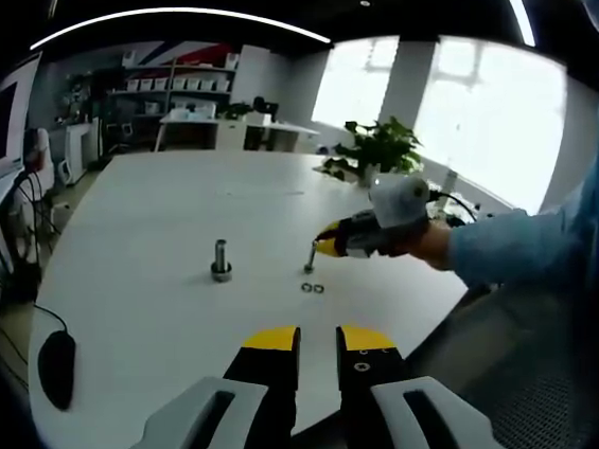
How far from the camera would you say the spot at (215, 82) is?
4.170 m
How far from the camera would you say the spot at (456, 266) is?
0.249 m
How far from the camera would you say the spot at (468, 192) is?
1.892 m
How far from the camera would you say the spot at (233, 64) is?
4.163 m
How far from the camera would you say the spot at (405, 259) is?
0.504 m
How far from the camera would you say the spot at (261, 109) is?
3.509 m
